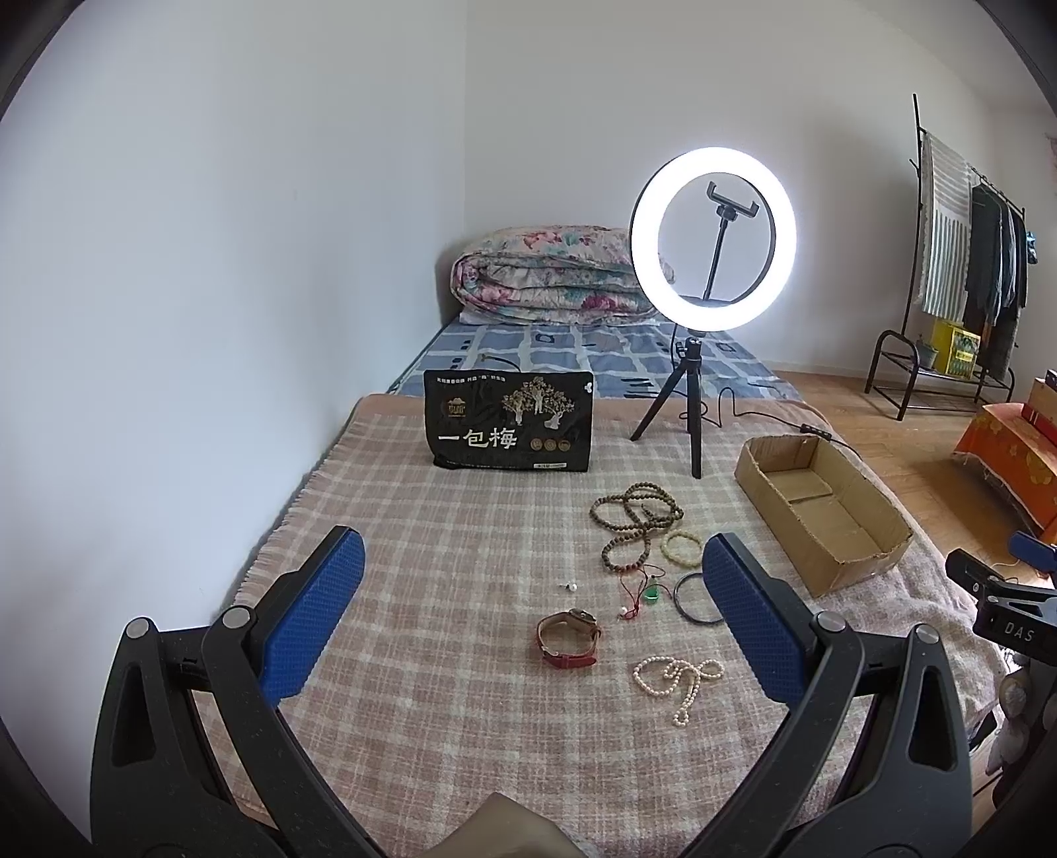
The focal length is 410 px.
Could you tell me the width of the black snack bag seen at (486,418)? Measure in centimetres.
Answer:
14.1 centimetres
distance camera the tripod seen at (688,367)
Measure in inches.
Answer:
22.3 inches
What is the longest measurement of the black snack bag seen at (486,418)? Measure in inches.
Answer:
9.2 inches
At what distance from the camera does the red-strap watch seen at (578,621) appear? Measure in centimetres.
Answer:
34.6 centimetres
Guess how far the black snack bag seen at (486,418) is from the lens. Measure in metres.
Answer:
0.568 metres
